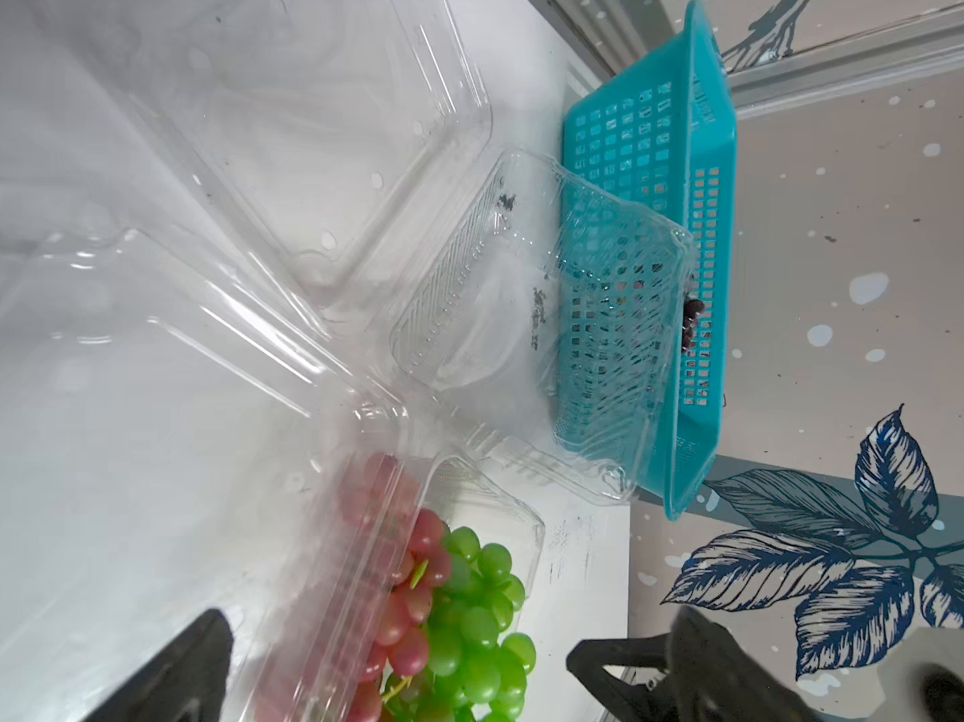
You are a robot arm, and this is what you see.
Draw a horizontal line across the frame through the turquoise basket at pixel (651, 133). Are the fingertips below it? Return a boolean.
True.
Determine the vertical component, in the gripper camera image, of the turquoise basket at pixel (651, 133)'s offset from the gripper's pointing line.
Up by 8.6 cm.
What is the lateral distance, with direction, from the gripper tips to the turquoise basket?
Right by 14.8 cm.
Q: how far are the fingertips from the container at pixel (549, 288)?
About 32.8 cm.
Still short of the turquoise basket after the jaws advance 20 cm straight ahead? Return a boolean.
True
